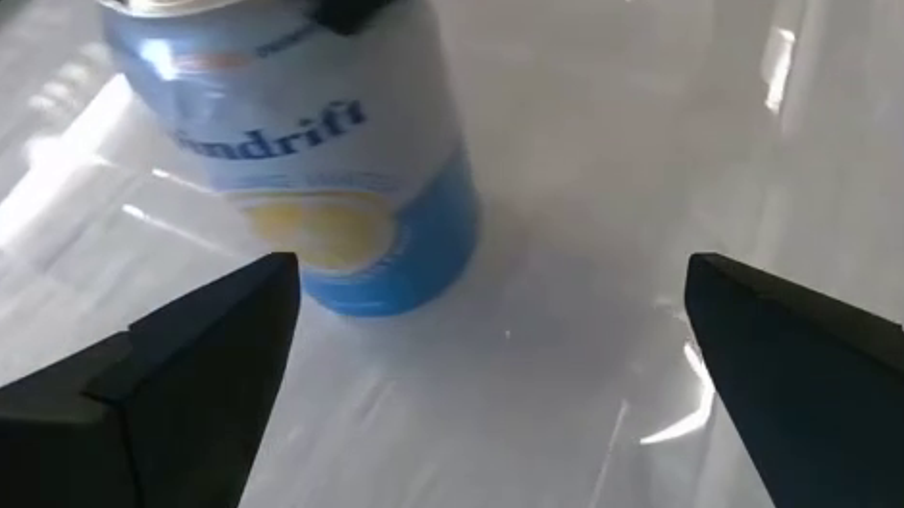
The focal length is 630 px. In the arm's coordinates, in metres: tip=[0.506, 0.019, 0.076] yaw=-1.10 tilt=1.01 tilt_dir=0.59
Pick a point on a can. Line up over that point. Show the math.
Can: pixel (310, 112)
Where the gripper would land: (537, 415)
Gap right in the image ~ -0.033 m
Gap up in the image ~ 0.032 m
Image right, in the arm's axes = (cos(yaw), sin(yaw)) = (cos(-1.10), sin(-1.10)) = (0.454, -0.891)
Image up, in the arm's axes = (-sin(yaw), cos(yaw)) = (0.891, 0.454)
Move = gap right * image right + gap up * image up = -0.033 * (0.454, -0.891) + 0.032 * (0.891, 0.454) = (0.014, 0.044) m
Target = tip + move = (0.506, 0.019) + (0.014, 0.044) = (0.520, 0.063) m
Length of the move = sqrt(0.014**2 + 0.044**2) = 0.046 m
Already lined up (within 0.02 m)? 0.046 >= 0.02, so no
